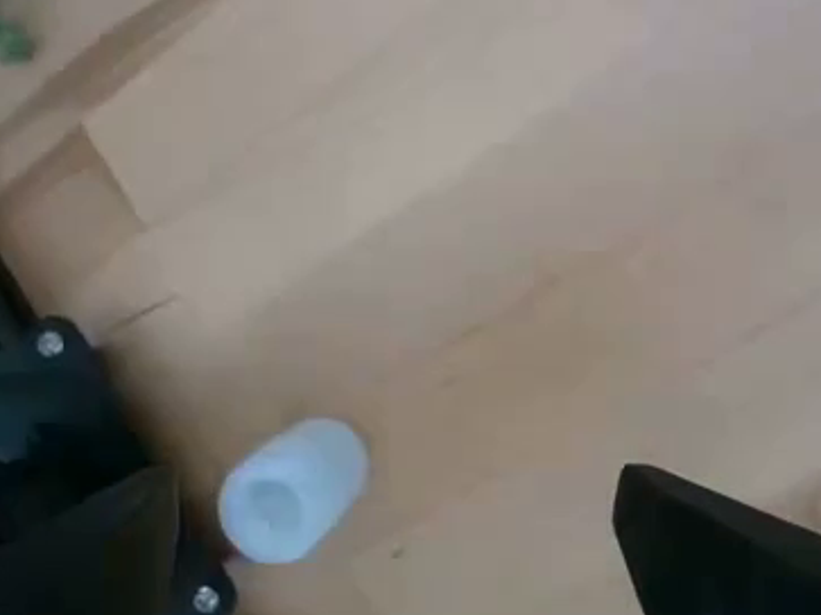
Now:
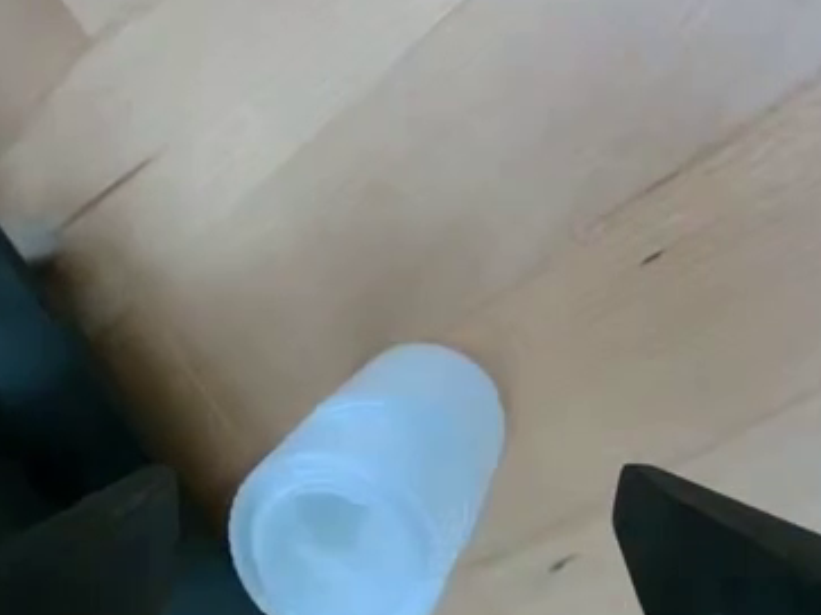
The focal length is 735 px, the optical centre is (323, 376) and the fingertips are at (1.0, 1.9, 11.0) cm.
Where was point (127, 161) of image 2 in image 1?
[158, 297]
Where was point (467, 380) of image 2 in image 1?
[348, 439]
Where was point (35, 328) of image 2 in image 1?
[95, 392]
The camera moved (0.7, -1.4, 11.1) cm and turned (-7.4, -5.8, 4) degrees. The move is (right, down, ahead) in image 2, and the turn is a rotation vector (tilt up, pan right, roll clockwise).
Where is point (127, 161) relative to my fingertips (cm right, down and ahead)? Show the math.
In image 1: (158, 297)
Lens distortion: small
Without the rotation = (158, 297) rotated by (7.4, 5.8, -4) degrees = (224, 211)
Shift in x = 224 - 127 = 97 px
Pixels from centre = 224 - 323 = -99 px
Depth = (focal length * move right - pixels from centre * move ahead) / shift = (735 * 0.7 - (-99) * 11.1) / 97 = (514.5 - (-1098.9)) / 97 = 1613.4 / 97 = 16.6 cm
Right of the camera = (x - centre x) * depth / focal length = (127 - 323) * 16.6 / 735 = -4.4 cm
Down from the camera = (y - centre y) * depth / focal length = (161 - 376) * 16.6 / 735 = -4.9 cm
From the fingertips = (right, down, depth) - fingertips = (-4.4, -4.9, 16.6) - (1.0, 1.9, 11.0) = (-5.4, -6.8, 5.6) cm
Between the fingers? no
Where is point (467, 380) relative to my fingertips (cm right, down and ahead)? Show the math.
In image 1: (348, 439)
Lens distortion: small
Without the rotation = (348, 439) rotated by (7.4, 5.8, -4) degrees = (424, 340)
Shift in x = 424 - 467 = -43 px
Pixels from centre = 424 - 323 = 101 px
Depth = (focal length * move right - pixels from centre * move ahead) / shift = (735 * 0.7 - 101 * 11.1) / (-43) = (514.5 - 1121.1) / (-43) = -606.6 / (-43) = 14.1 cm
Right of the camera = (x - centre x) * depth / focal length = (467 - 323) * 14.1 / 735 = 2.8 cm
Down from the camera = (y - centre y) * depth / focal length = (380 - 376) * 14.1 / 735 = 0.1 cm
From the fingertips = (right, down, depth) - fingertips = (2.8, 0.1, 14.1) - (1.0, 1.9, 11.0) = (1.8, -1.8, 3.1) cm
Between the fingers? no
